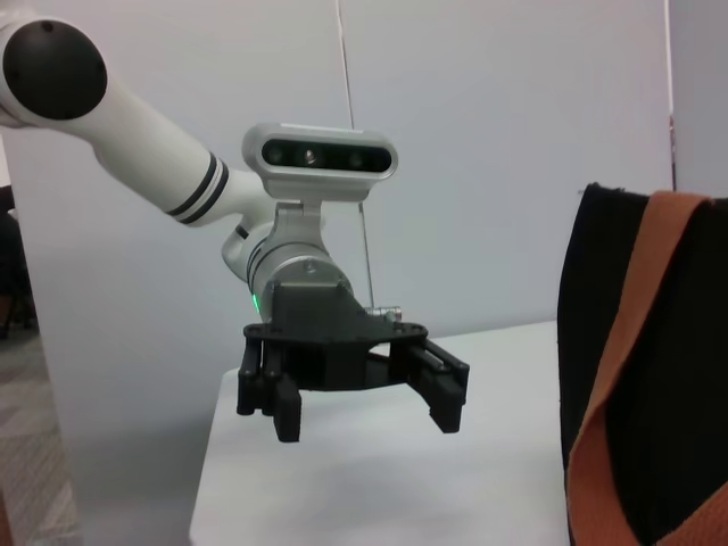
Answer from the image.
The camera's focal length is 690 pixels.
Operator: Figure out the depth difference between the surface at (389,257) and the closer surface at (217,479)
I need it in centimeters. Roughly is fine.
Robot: around 33 cm
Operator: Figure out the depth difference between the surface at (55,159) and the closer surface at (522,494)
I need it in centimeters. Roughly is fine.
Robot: around 33 cm
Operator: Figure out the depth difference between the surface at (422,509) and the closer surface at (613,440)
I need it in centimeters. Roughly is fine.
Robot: around 16 cm
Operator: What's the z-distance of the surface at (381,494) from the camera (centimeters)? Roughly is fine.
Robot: around 49 cm
